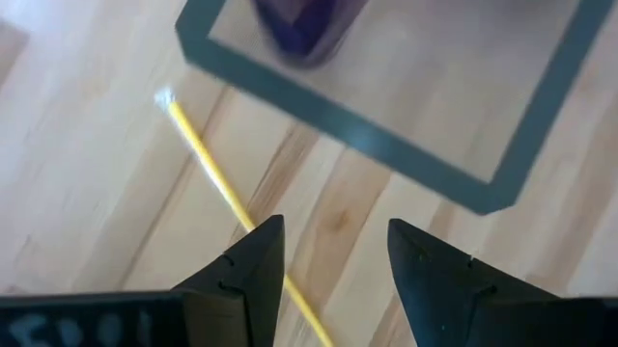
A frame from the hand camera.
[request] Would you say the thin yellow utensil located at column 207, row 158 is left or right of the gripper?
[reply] Left.
